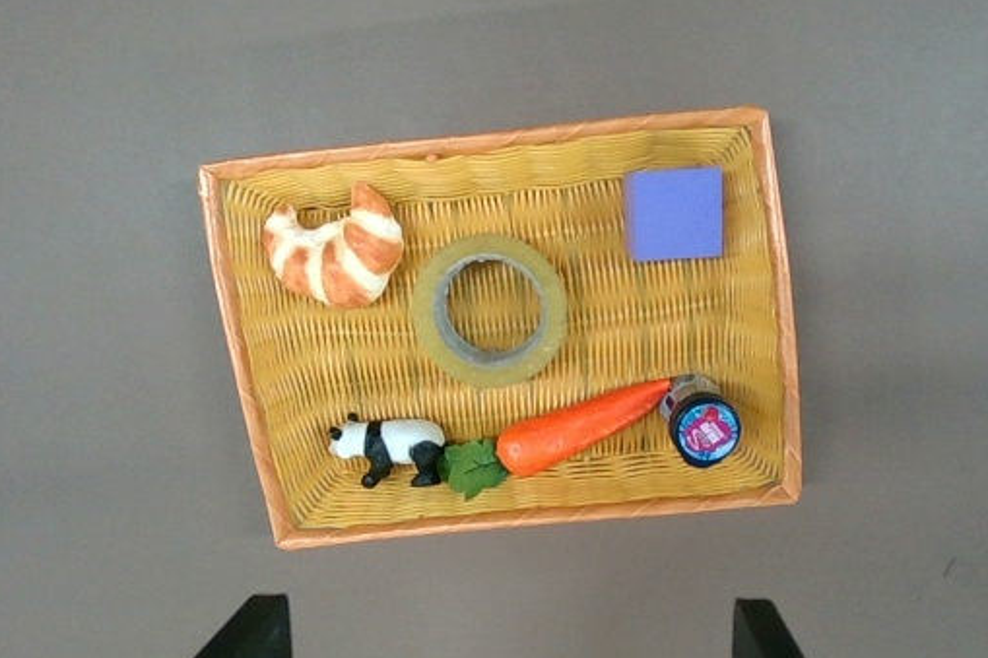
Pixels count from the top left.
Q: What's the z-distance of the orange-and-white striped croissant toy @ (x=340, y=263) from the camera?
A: 53.4 cm or so.
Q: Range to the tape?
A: Roughly 54.8 cm from the viewpoint.
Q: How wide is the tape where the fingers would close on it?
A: 11.1 cm or so.
